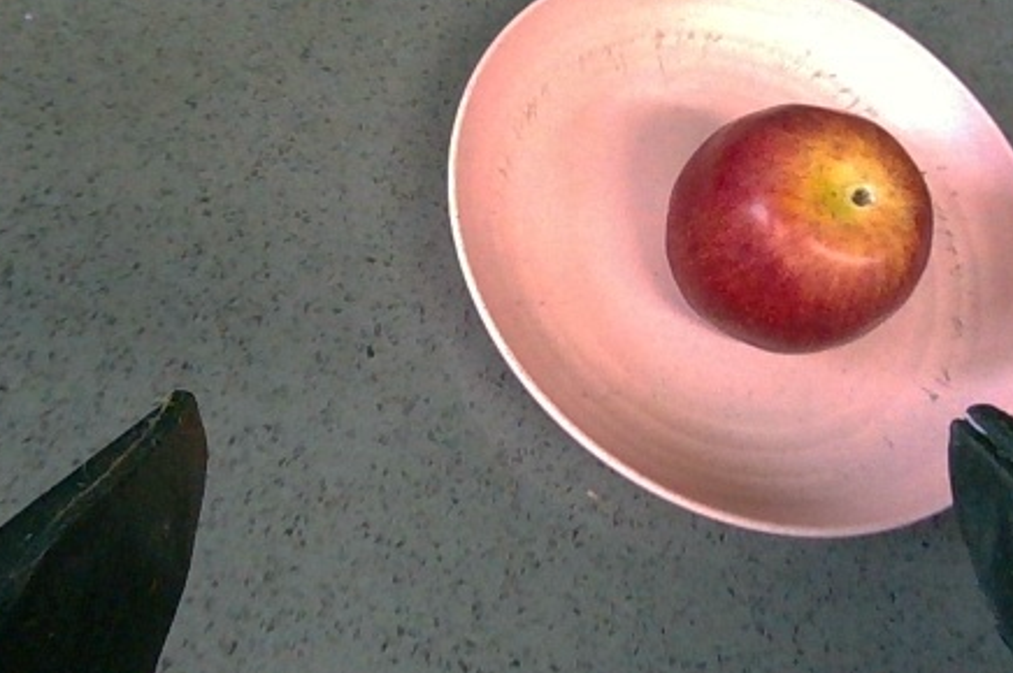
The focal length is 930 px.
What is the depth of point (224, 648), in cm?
24.9
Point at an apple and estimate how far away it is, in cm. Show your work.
Location: (798, 214)
Opposite edges: (667, 228), (930, 228)
Size in pixels = 930 − 667 = 263 px
Actual size ≈ 7.9 cm
Distance = focal length × actual size / size in pixels = 930 × 7.9 / 263 = 27.9 cm
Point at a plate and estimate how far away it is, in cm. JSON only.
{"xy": [591, 98], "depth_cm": 35.6}
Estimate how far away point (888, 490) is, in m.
0.293
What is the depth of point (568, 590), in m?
0.273
